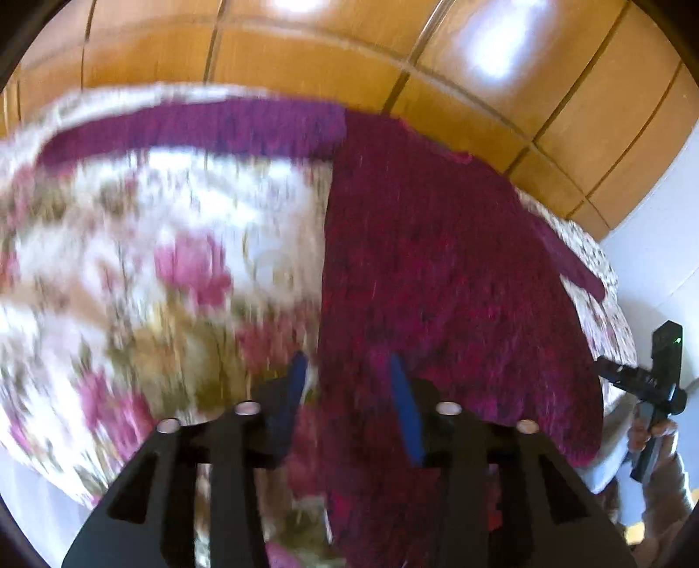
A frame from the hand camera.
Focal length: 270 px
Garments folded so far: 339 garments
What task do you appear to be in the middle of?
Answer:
Laying out or folding a garment
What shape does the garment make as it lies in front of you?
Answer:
It makes a rough T shape, with long sleeves stretched out to either side of a wide body.
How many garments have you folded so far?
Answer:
339 garments
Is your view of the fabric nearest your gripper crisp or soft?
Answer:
It is rather soft and slightly blurred, without much fine detail.
When you look at this picture and think about how far things are from the camera, which would you say is nearer, the point at x=363, y=442 or the point at x=282, y=260?
Answer:
The point at x=363, y=442.
Quick one: the point at x=278, y=90 or the point at x=210, y=231, which is farther out from the camera?
Answer:
The point at x=278, y=90.
Quick one: depth of the bed located at x=131, y=245?
Answer:
0.153 m.
